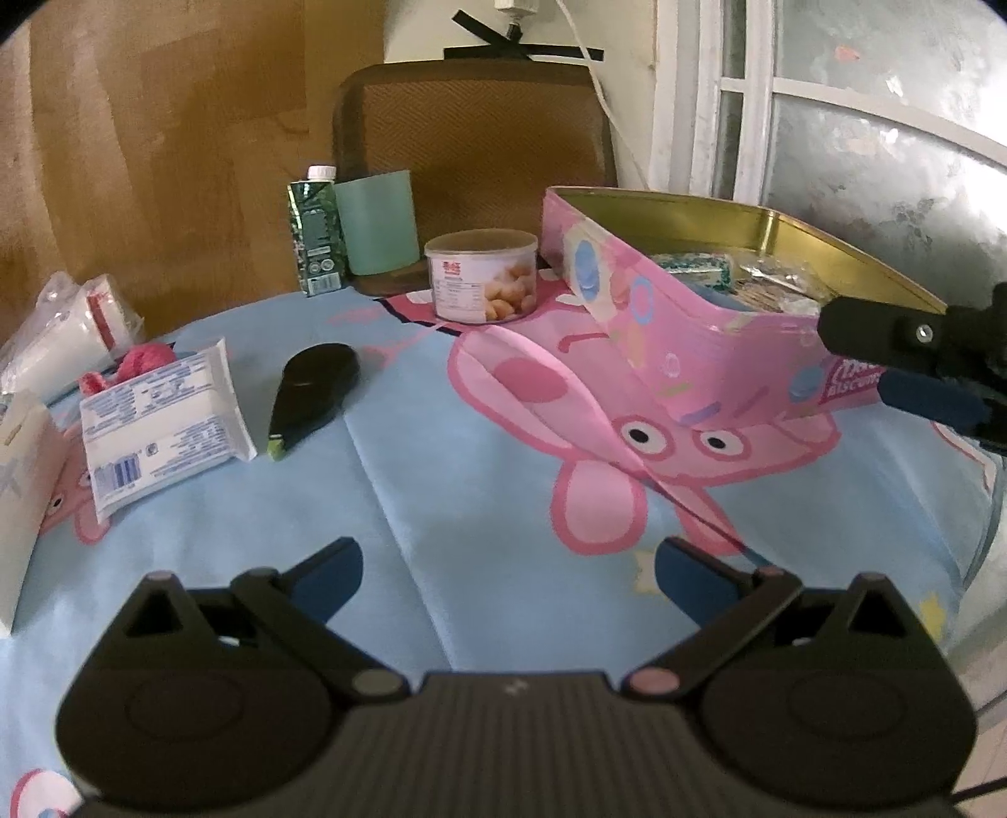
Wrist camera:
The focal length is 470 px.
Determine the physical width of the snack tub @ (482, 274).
about 7.8 centimeters
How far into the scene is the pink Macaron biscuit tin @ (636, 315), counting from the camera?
about 26.5 centimeters
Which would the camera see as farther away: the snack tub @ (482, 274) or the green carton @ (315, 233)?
the green carton
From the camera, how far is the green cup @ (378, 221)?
about 41.3 centimeters
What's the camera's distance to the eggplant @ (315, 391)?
about 24.1 centimeters
